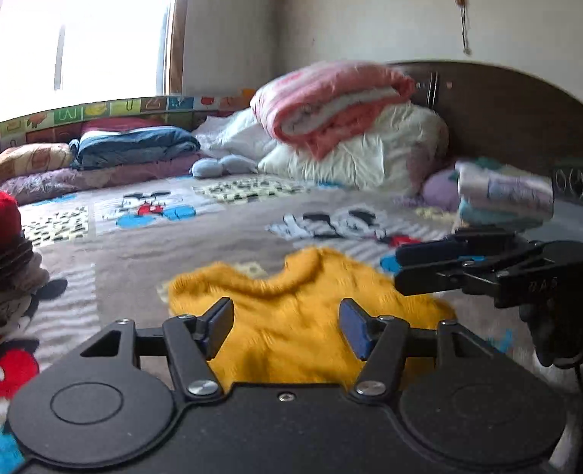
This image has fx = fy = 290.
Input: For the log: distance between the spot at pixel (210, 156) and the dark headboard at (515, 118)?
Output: 127.7 centimeters
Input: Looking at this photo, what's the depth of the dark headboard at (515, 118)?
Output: 73.3 centimeters
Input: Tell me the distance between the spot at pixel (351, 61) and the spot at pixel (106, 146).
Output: 104.5 centimeters
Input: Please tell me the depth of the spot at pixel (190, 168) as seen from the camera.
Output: 115.2 centimeters
